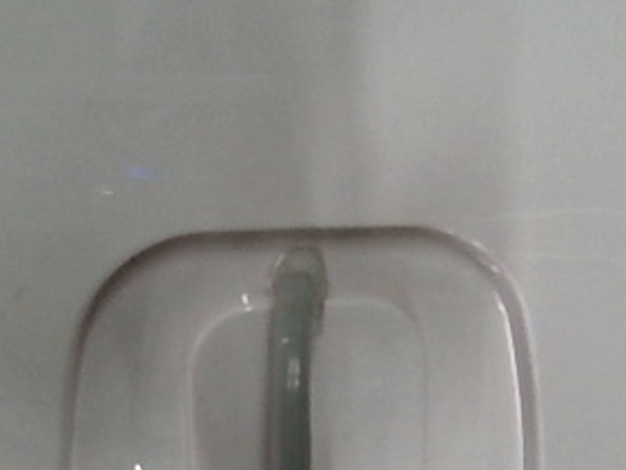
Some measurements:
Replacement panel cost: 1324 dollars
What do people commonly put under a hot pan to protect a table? A trivet
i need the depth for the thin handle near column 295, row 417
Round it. 7 inches
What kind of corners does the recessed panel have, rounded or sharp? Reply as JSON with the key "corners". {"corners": "rounded"}
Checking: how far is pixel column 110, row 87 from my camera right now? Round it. 7 inches
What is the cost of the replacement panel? 1324 dollars
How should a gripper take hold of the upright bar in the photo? Close the jaws gently on its left and right sides, keeping clear of the surface behind it.
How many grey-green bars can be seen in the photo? There is one grey-green bar.
